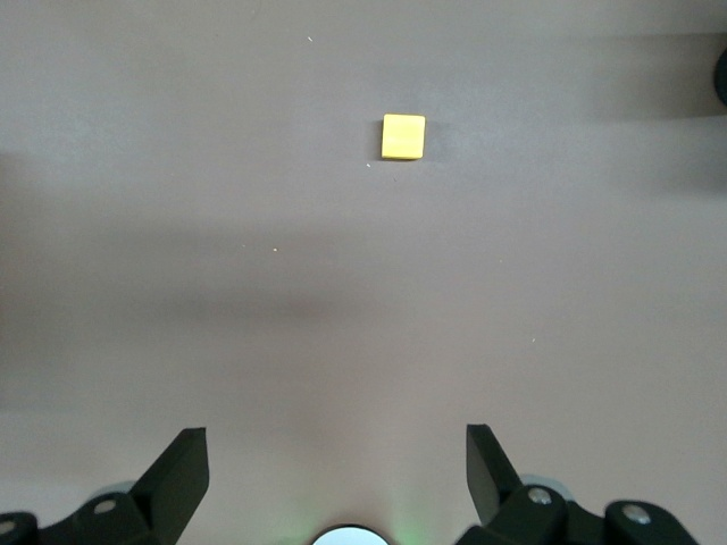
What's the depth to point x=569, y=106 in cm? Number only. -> 56.1
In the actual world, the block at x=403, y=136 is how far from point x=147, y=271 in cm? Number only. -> 40.3
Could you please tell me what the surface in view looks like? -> A plain, smooth grey surface
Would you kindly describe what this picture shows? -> A small yellow block sits on a plain grey surface, with black gripper fingers at the bottom of the view and part of a dark object at the right edge.
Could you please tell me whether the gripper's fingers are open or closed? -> Open
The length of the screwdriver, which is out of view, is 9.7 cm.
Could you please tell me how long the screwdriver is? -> The screwdriver is 9.7 cm long.
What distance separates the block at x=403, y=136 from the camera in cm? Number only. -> 52.9
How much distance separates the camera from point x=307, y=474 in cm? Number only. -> 68.5
